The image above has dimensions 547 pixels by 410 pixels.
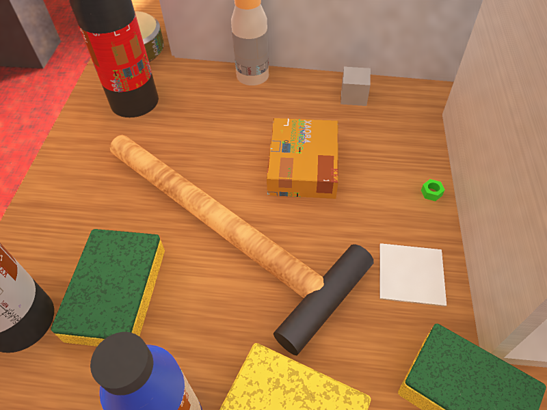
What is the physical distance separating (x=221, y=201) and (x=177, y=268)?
8.6cm

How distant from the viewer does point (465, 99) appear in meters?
0.480

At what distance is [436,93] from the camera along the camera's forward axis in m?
0.586

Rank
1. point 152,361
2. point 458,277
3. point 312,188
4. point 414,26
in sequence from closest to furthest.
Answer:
point 152,361 → point 458,277 → point 312,188 → point 414,26

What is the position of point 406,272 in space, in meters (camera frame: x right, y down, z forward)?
(0.123, 0.063, 0.436)

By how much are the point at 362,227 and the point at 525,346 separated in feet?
0.564

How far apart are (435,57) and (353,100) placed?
0.115 m

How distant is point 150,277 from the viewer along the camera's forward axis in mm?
420

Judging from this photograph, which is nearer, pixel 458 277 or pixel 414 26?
pixel 458 277

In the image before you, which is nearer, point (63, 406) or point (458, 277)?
point (63, 406)

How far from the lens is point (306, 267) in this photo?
41.8cm

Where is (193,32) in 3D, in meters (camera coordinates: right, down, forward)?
(-0.102, -0.222, 0.605)

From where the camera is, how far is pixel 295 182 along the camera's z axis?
0.474m

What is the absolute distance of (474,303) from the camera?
415 mm

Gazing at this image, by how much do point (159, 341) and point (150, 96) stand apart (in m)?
0.300

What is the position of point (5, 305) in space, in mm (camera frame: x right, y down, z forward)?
(-202, 76, 355)

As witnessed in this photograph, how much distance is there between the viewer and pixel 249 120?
56.5 centimetres

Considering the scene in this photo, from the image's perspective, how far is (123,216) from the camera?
0.484 m

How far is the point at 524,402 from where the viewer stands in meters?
0.336

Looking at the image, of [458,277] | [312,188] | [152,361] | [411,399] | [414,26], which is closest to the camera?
[152,361]

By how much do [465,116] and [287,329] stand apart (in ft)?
0.917

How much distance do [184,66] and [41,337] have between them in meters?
0.383
